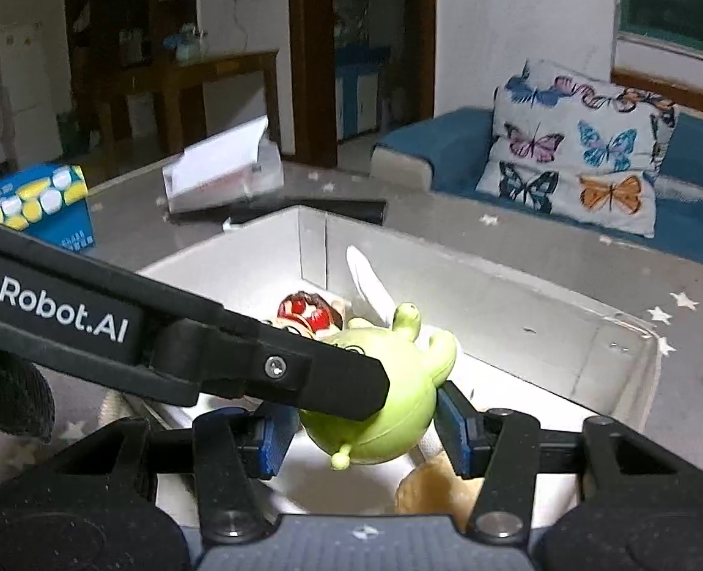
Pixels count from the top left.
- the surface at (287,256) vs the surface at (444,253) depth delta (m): 0.08
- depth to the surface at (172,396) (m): 0.07
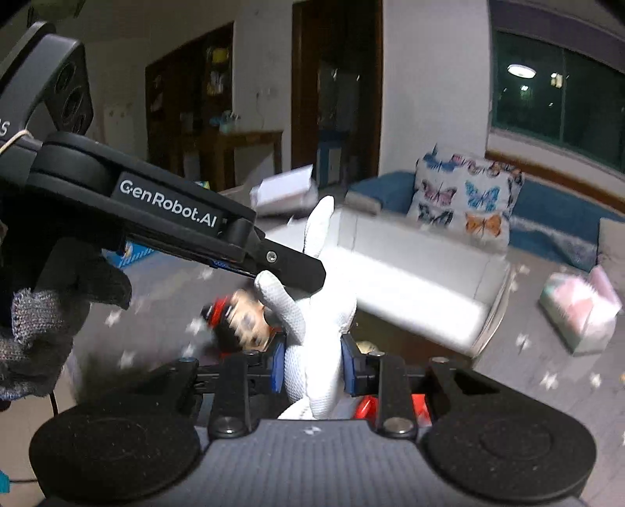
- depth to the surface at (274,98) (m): 2.37
